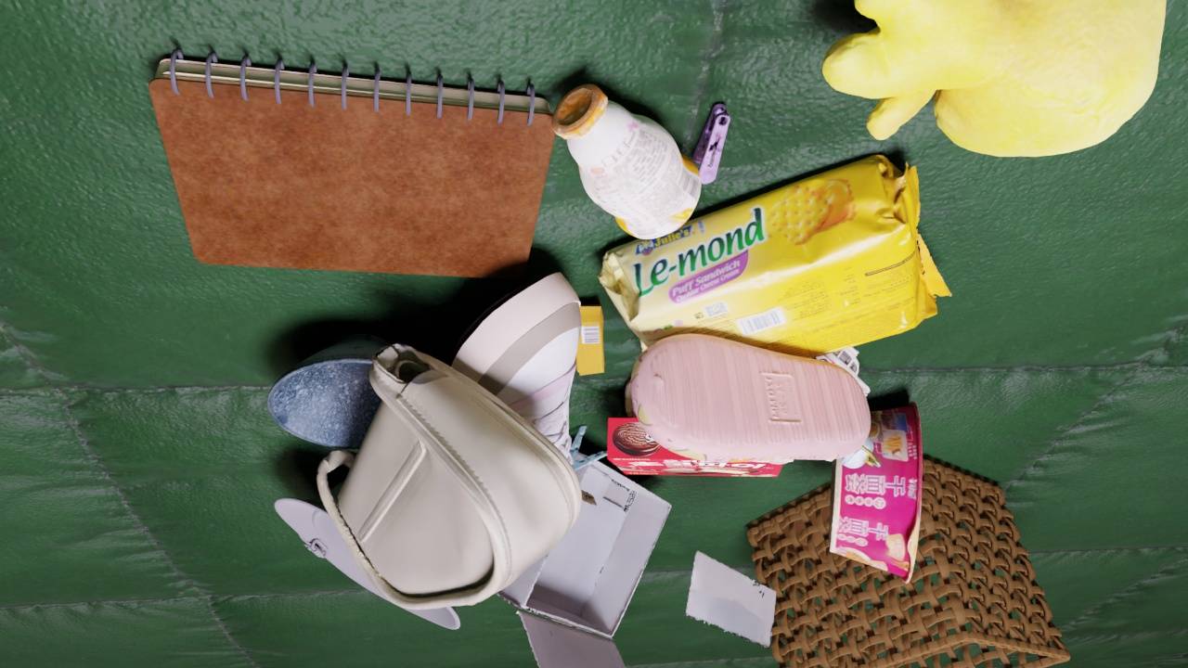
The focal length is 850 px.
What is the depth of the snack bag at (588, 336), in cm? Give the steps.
Opposite edges: (589, 305), (591, 375)
True size across the view ≈ 5.8 cm
Apparent size = √((591 - 589)² + (375 - 305)²) = 70 px
Distance from the camera = focal length × true size / apparent size = 850 × 5.8 / 70 = 70.4 cm
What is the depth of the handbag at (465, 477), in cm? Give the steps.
Opposite edges: (372, 359), (575, 522)
True size across the view ≈ 19.8 cm
Apparent size = √((575 - 372)² + (522 - 359)²) = 260 px
Distance from the camera = focal length × true size / apparent size = 850 × 19.8 / 260 = 64.7 cm
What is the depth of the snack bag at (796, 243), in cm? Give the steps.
Opposite edges: (604, 290), (919, 185)
True size across the view ≈ 25.1 cm
Apparent size = √((919 - 604)² + (290 - 185)²) = 332 px
Distance from the camera = focal length × true size / apparent size = 850 × 25.1 / 332 = 64.3 cm
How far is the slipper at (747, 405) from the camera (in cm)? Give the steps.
Opposite edges: (629, 381), (868, 435)
True size across the view ≈ 18.4 cm
Apparent size = √((868 - 629)² + (435 - 381)²) = 245 px
Distance from the camera = focal length × true size / apparent size = 850 × 18.4 / 245 = 63.8 cm
